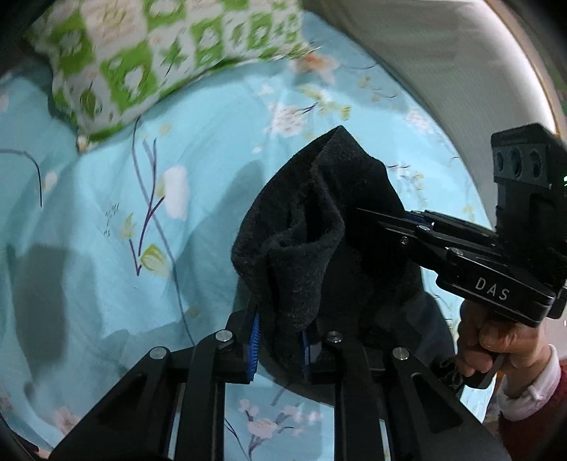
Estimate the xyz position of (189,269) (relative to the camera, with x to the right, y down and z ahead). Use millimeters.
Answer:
(-66, 24, 151)

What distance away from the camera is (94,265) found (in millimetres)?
120

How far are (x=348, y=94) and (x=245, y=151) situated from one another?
0.785 feet

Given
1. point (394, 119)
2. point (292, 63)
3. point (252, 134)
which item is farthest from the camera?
point (394, 119)

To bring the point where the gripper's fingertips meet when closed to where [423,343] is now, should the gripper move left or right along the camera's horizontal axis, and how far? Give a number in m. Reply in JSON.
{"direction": "right", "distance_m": 0.192}

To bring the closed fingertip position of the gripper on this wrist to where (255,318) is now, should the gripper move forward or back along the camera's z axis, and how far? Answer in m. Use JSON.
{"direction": "back", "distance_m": 0.035}

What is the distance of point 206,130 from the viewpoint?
17.4 cm

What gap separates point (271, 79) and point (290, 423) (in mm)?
388

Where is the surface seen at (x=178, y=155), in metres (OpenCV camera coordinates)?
(-0.084, -0.068, 0.158)

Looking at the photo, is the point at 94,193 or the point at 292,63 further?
the point at 292,63

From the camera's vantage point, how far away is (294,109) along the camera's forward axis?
23.5 cm

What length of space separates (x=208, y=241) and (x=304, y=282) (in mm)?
101

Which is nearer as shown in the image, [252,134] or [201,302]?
[201,302]

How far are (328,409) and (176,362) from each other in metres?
0.199

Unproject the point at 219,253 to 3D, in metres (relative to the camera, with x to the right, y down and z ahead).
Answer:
(-0.046, 0.012, 0.165)

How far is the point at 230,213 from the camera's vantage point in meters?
0.175

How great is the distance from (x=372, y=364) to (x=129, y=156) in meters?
0.208

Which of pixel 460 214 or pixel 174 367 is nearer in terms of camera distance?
pixel 174 367

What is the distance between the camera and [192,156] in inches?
6.48

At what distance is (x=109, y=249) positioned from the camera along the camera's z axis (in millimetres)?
127

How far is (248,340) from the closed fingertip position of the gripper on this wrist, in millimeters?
52

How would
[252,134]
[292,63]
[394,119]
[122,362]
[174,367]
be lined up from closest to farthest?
1. [174,367]
2. [122,362]
3. [252,134]
4. [292,63]
5. [394,119]

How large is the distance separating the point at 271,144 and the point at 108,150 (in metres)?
0.158

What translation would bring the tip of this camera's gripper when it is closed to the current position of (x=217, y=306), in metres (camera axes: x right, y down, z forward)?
(-0.046, 0.016, 0.022)

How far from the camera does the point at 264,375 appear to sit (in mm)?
157

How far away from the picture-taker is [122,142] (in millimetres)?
135

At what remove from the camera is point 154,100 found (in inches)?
5.67
